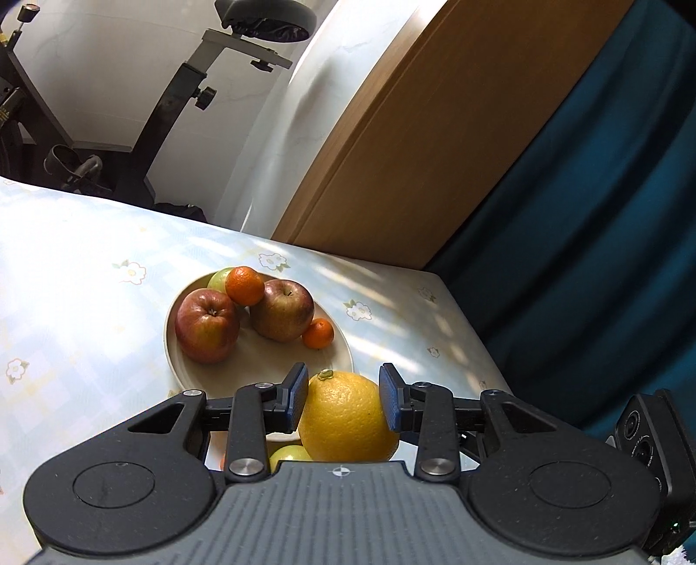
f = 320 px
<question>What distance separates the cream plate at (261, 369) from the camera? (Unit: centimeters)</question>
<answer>30.6 cm</answer>
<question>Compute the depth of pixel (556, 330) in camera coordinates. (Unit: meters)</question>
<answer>0.530 m</answer>
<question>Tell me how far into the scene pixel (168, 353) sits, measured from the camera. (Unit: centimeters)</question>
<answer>23.7 cm</answer>
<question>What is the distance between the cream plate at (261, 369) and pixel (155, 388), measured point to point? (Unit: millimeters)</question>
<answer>106 mm</answer>
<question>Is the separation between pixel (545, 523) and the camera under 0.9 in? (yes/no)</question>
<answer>no</answer>
